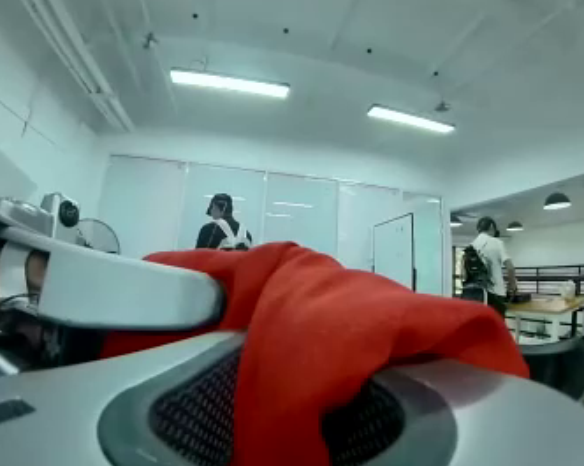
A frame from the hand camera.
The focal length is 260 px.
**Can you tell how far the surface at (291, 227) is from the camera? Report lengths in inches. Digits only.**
155.9

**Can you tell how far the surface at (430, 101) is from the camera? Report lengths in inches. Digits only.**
142.4

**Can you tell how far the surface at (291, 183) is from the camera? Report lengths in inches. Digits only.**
157.6

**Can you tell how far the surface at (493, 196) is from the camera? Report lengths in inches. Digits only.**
148.2

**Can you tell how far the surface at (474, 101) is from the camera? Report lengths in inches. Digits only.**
141.1

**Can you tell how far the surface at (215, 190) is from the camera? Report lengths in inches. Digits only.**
146.3

